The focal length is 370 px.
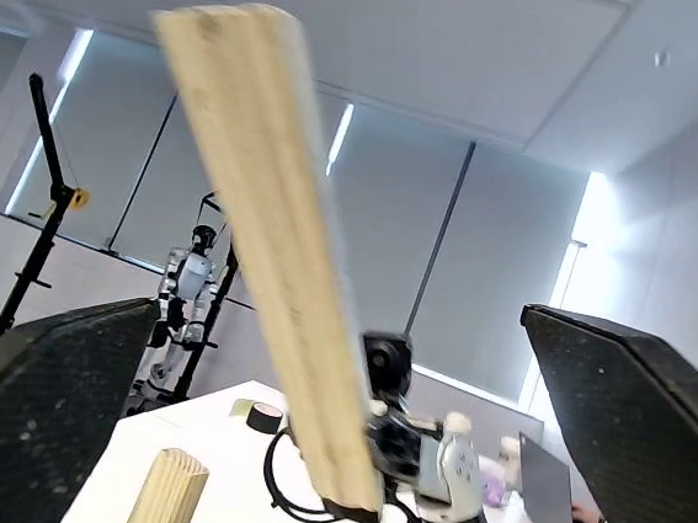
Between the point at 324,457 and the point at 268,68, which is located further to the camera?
the point at 324,457

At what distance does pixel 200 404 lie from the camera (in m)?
0.985

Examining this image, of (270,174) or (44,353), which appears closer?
(44,353)

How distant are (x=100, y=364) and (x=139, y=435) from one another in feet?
2.684

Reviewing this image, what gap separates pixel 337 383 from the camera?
210 millimetres

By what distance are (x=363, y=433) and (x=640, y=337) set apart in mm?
197

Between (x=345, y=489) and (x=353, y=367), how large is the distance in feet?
0.328

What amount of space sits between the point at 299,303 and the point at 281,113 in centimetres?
9.0

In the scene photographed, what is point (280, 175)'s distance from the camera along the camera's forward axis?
0.173m

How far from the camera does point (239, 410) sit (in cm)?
100.6

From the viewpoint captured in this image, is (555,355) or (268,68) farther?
(268,68)

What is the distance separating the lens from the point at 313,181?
0.578 feet

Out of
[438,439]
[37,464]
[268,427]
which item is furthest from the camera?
[268,427]

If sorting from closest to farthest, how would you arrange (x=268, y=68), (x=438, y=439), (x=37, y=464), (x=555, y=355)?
1. (x=37, y=464)
2. (x=555, y=355)
3. (x=268, y=68)
4. (x=438, y=439)

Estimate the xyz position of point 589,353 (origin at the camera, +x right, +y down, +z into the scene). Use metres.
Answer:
(0.046, 0.018, 0.071)

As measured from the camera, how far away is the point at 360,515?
0.848 feet

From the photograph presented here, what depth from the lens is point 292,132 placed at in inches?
6.55

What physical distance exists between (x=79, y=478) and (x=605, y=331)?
9.7cm

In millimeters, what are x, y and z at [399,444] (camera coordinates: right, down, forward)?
(35, 126, 251)

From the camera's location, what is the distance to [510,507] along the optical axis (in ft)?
3.565

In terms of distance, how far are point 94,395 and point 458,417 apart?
11.86 inches

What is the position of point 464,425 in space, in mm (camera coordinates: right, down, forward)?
(99, 140, 313)

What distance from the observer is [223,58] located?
15.6 cm
